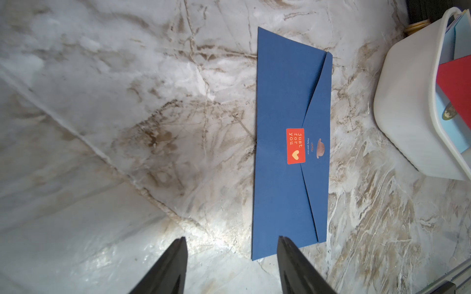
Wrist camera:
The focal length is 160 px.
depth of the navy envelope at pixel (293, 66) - 185 millimetres
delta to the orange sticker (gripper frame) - Right 71 millimetres / up 21 millimetres / forward 112 millimetres
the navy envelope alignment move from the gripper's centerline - Right 68 millimetres / up 85 millimetres
